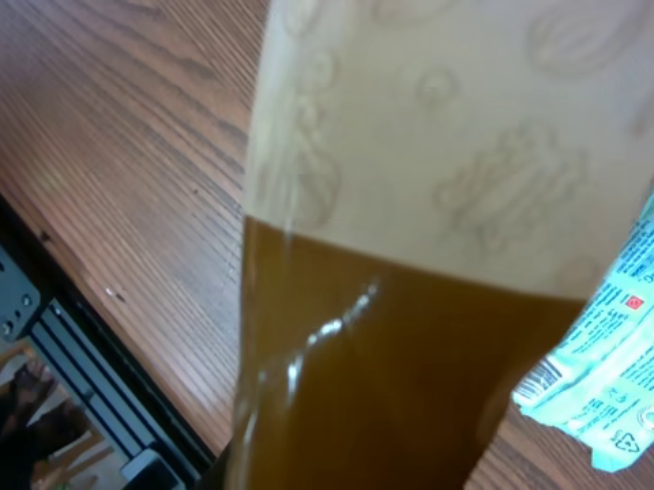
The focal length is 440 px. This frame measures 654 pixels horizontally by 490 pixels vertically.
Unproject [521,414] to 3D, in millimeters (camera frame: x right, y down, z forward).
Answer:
(102, 89, 227)

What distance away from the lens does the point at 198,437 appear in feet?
1.078

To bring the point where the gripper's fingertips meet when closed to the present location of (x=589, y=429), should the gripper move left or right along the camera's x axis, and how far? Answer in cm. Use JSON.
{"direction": "right", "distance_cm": 11.3}

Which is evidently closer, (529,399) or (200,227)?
(529,399)

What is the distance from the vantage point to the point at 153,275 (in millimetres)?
307

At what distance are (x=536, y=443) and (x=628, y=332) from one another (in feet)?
0.291

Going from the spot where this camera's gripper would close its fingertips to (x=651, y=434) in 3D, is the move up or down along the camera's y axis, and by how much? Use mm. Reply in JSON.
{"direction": "down", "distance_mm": 46}

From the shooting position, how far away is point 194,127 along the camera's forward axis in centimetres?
26.3

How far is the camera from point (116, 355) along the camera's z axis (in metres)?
0.333

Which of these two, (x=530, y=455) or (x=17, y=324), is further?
(x=17, y=324)

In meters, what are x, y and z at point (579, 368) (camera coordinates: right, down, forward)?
(0.108, 0.053, 0.185)

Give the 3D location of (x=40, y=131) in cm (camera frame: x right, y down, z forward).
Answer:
(-20.4, -8.1, 31.8)

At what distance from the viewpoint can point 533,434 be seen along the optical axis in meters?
0.227

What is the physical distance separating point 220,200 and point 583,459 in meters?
0.243

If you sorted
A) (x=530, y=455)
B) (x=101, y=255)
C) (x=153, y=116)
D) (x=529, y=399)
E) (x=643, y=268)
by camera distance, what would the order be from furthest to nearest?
(x=101, y=255) > (x=153, y=116) > (x=530, y=455) > (x=529, y=399) > (x=643, y=268)

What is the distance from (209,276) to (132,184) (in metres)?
0.080

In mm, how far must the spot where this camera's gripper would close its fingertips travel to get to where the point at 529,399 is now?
144

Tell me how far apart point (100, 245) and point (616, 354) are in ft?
1.050

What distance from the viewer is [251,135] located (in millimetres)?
244

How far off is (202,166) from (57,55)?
0.130m

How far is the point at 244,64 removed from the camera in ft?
0.788

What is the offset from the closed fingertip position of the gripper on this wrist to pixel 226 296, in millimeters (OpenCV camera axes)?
(-67, -2, 191)

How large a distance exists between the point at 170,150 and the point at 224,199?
4.7 centimetres

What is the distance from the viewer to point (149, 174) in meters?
0.287

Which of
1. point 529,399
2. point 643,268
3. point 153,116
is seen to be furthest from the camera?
point 153,116

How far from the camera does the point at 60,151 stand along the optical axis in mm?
314

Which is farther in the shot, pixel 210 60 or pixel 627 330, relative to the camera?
pixel 210 60
